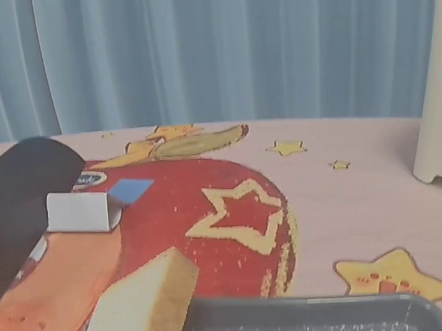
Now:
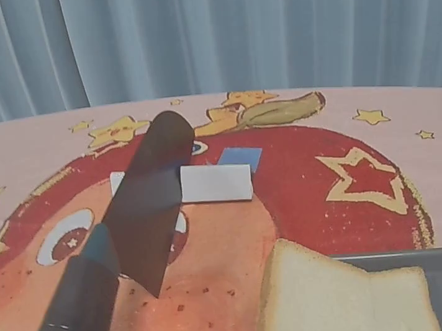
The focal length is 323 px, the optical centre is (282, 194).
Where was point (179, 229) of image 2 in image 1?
[34, 256]
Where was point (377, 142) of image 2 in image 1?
[278, 173]
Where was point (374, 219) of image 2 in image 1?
[225, 259]
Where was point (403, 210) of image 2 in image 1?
[267, 249]
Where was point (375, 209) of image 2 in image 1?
[233, 247]
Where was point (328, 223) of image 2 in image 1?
hidden
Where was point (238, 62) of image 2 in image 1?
[205, 101]
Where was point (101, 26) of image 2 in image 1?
[76, 63]
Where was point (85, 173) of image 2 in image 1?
out of view
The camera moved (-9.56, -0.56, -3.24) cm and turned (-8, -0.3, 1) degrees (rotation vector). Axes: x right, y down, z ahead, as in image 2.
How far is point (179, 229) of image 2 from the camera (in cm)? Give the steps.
Match in image 1: (34, 256)
Lens distortion: too large to triangulate
Depth by eye ≈ 22.6 cm
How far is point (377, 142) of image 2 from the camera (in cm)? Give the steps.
Match in image 1: (278, 173)
Lens distortion: small
Without the rotation = (278, 173) rotated by (8, 0.3, -1) degrees = (279, 127)
Disparity in x = 279 − 377 = -98 px
Pixels from centre = 279 − 282 = -3 px
Depth = (focal length × move right − pixels from centre × move ahead) ÷ disparity = (323 × (-9.56) − (-3) × (-3.24)) ÷ (-98) = (-3087.88 − 9.72) ÷ (-98) = -3097.6 ÷ (-98) = 31.6 cm
